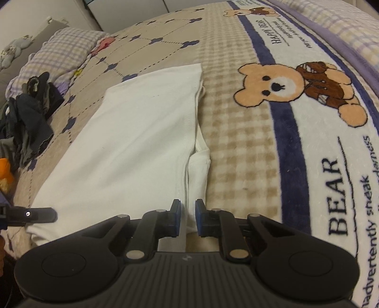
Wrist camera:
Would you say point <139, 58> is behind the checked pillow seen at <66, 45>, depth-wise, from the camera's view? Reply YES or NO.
NO.

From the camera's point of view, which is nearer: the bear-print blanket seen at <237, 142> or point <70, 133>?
The bear-print blanket seen at <237, 142>.

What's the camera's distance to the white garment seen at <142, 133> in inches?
8.1 in.

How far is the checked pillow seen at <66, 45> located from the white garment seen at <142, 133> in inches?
40.6 in.

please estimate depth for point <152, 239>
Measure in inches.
2.5 in.

